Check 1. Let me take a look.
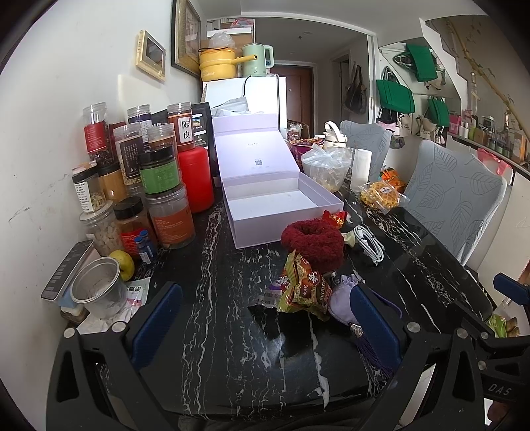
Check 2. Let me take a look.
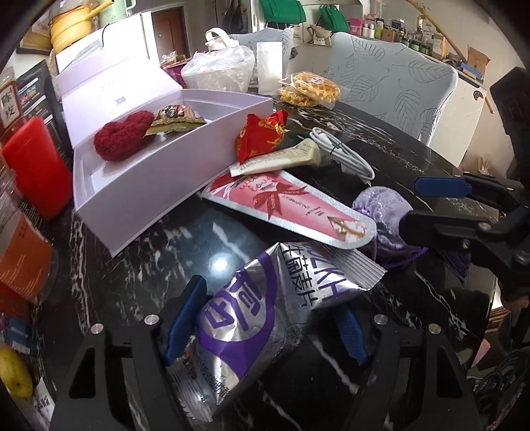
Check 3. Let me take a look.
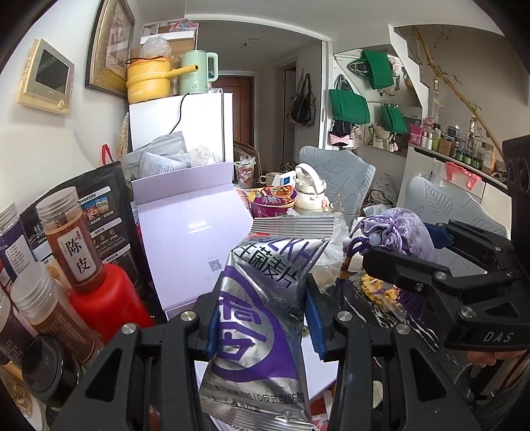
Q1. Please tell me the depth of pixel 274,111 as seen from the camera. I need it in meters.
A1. 2.911

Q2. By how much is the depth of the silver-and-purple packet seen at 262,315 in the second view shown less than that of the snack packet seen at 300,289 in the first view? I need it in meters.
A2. 0.099

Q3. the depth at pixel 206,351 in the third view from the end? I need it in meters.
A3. 0.199

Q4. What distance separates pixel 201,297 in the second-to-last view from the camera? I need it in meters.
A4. 0.101

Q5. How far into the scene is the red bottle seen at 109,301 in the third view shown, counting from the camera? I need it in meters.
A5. 0.175

